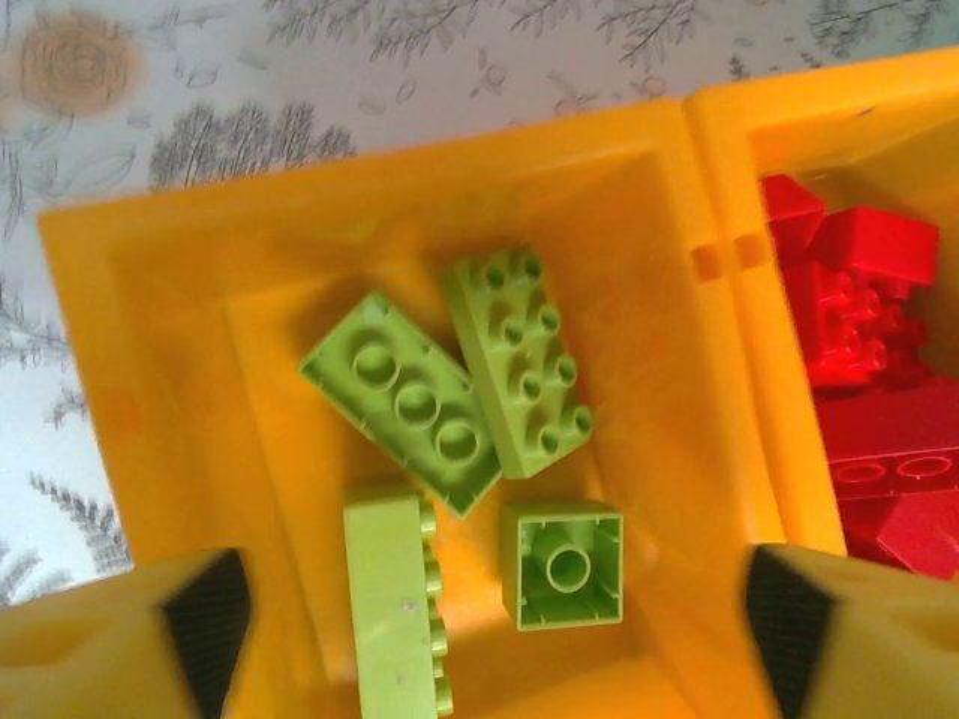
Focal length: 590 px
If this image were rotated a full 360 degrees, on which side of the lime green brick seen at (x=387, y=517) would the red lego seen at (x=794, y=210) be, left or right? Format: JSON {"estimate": "right"}
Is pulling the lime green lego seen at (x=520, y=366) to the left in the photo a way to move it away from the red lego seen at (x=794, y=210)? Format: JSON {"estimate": "yes"}
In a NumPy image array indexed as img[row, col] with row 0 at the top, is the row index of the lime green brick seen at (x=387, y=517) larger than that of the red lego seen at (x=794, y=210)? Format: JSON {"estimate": "yes"}
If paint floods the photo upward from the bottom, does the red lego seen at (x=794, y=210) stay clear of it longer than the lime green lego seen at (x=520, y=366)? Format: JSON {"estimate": "yes"}
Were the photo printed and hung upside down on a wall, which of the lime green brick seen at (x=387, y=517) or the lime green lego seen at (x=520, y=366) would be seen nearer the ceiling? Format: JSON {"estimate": "the lime green brick"}
